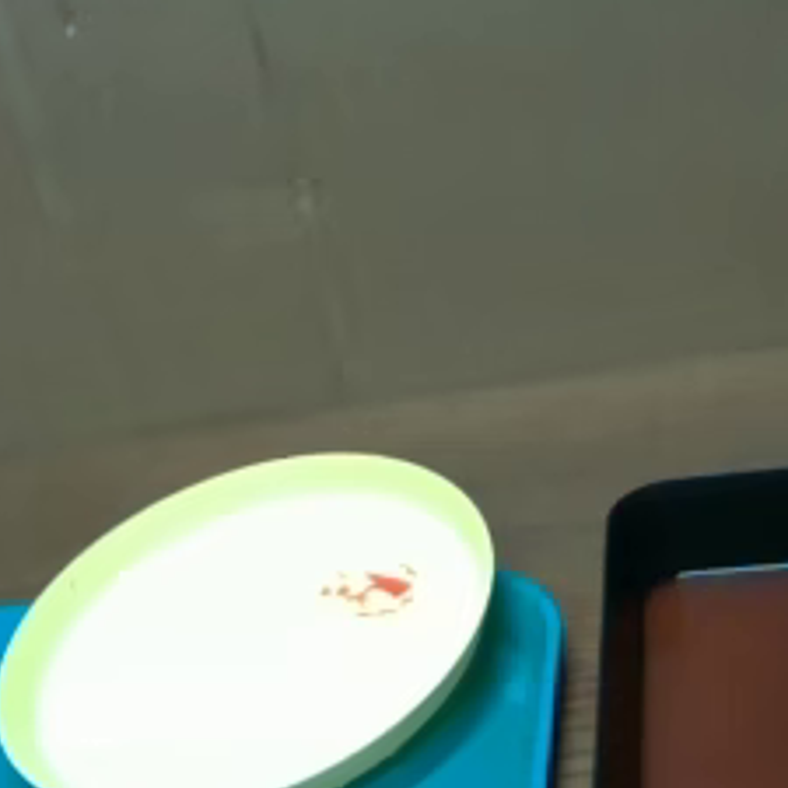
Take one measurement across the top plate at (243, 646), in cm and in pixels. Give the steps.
Real span ≈ 18.4 cm
Opposite edges: (11, 763), (484, 526)
Apparent span = √((484 − 11)² + (763 − 526)²) = 529 px
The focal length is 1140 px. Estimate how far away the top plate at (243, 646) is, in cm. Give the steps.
Depth = focal length × real span ÷ apparent span = 1140 × 18.4 ÷ 529 = 39.7 cm
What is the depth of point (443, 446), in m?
0.593
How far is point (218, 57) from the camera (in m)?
0.589
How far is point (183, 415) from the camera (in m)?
0.679
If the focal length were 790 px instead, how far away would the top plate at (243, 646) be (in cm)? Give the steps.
Depth = focal length × real span ÷ apparent span = 790 × 18.4 ÷ 529 = 27.5 cm
